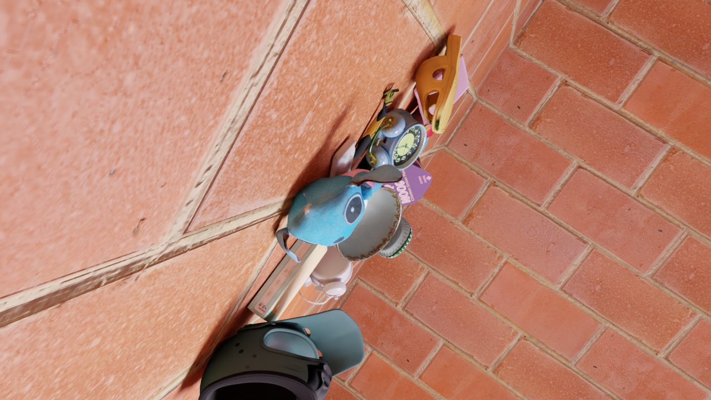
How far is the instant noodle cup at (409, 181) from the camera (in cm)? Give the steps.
Opposite edges: (399, 199), (430, 175)
Physical size: about 10.0 cm
Apparent size = sqrt((430 - 399)^2 + (199 - 175)^2) = 39 px
Focal length: about 510 px
Depth = focal length * physical size / apparent size = 510 * 10.0 / 39 = 130.8 cm
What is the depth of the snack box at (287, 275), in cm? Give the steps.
Opposite edges: (315, 244), (261, 318)
Physical size: about 18.0 cm
Apparent size = sqrt((315 - 261)^2 + (318 - 244)^2) = 92 px
Depth = focal length * physical size / apparent size = 510 * 18.0 / 92 = 99.8 cm
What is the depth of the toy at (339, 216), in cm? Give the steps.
Opposite edges: (384, 164), (297, 262)
Physical size: about 20.1 cm
Apparent size = sqrt((384 - 297)^2 + (262 - 164)^2) = 131 px
Depth = focal length * physical size / apparent size = 510 * 20.1 / 131 = 78.3 cm
